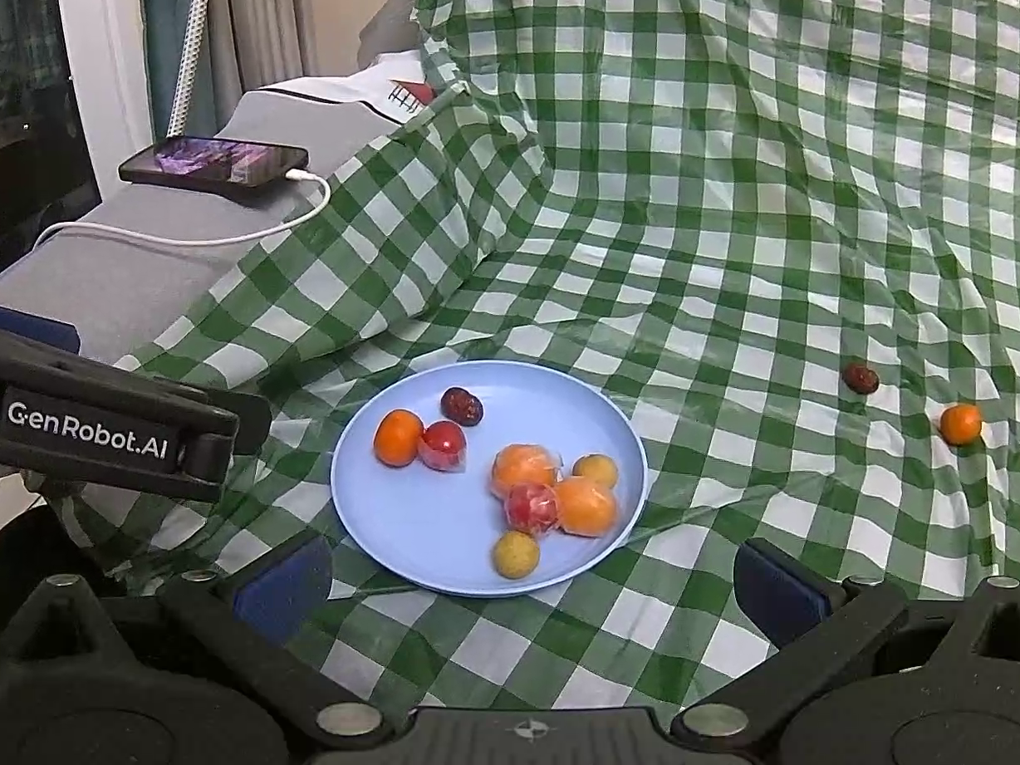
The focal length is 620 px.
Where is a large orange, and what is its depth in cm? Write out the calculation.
Position in the image: (518, 465)
Edge pixels: (491, 475), (555, 458)
Size in pixels = sqrt((555 - 491)**2 + (475 - 458)**2) = 66 px
True size ~ 4.0 cm
Distance = focal length * true size / size in pixels = 620 * 4.0 / 66 = 37.6 cm
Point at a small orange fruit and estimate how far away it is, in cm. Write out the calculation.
Position in the image: (398, 431)
Edge pixels: (390, 466), (404, 410)
Size in pixels = sqrt((404 - 390)**2 + (466 - 410)**2) = 58 px
True size ~ 3.8 cm
Distance = focal length * true size / size in pixels = 620 * 3.8 / 58 = 40.6 cm
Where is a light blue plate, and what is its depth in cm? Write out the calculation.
Position in the image: (425, 525)
Edge pixels: (331, 478), (647, 478)
Size in pixels = 647 - 331 = 316 px
True size ~ 19.8 cm
Distance = focal length * true size / size in pixels = 620 * 19.8 / 316 = 38.8 cm
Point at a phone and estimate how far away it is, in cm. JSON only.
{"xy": [232, 169], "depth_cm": 40.9}
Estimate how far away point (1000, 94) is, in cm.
49.9
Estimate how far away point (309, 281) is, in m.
0.435
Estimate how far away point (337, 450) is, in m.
0.384
